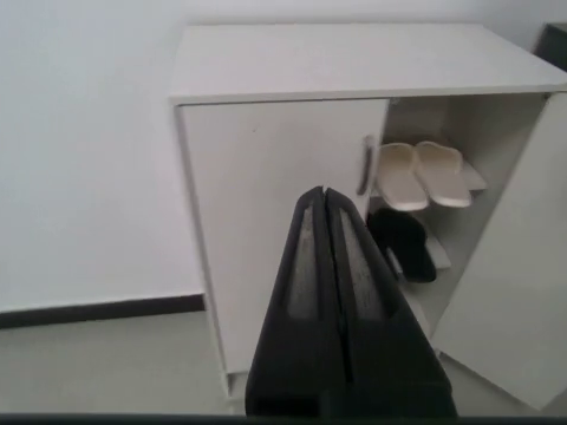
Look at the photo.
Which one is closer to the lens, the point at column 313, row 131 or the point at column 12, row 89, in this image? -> the point at column 313, row 131
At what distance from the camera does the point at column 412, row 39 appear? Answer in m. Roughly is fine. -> 0.60 m
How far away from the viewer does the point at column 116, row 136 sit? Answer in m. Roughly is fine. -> 0.76 m
